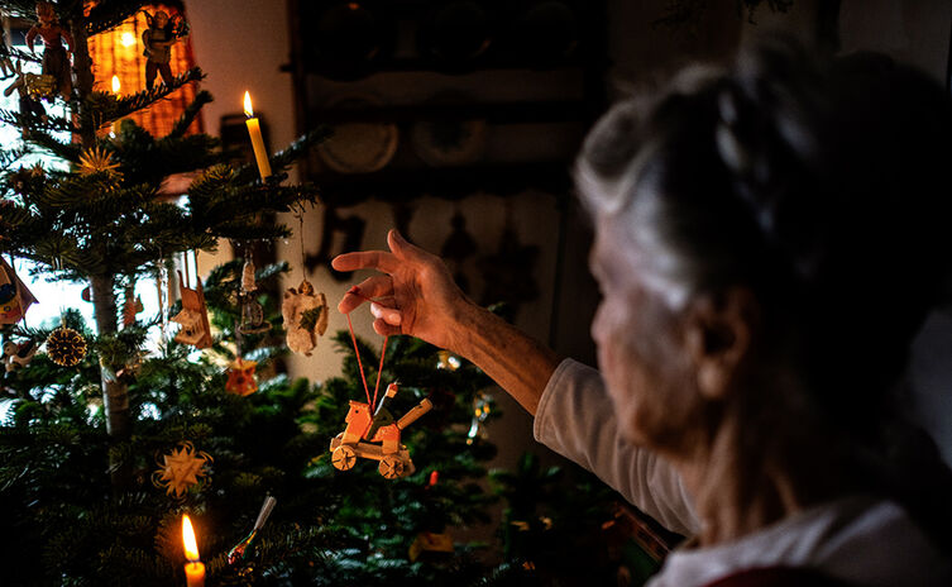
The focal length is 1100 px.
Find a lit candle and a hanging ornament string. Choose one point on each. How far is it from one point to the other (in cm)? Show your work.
Lit candle: pixel (257, 138), depth ≈ 103.7 cm
Hanging ornament string: pixel (358, 356), depth ≈ 113.1 cm
Offset in the image plane ≈ 22.7 cm
Depth offset = 113.1 - 103.7 = 9.4 cm
Straight-line distance = √(offset in the image plane² + depth offset²) = √(22.7² + 9.4²) = 24.6 cm
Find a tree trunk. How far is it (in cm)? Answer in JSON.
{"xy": [100, 281], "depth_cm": 111.7}
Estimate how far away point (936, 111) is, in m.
0.709
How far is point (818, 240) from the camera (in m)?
0.683
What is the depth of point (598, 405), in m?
1.013
